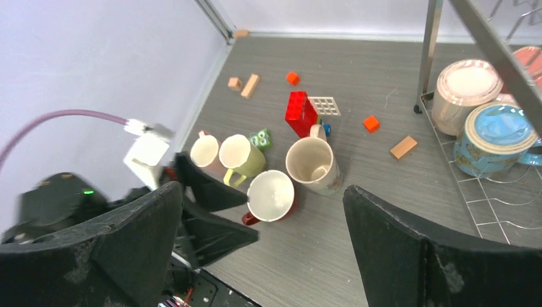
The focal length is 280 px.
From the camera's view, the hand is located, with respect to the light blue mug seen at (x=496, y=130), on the left.
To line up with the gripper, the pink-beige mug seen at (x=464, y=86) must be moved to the left in this image.
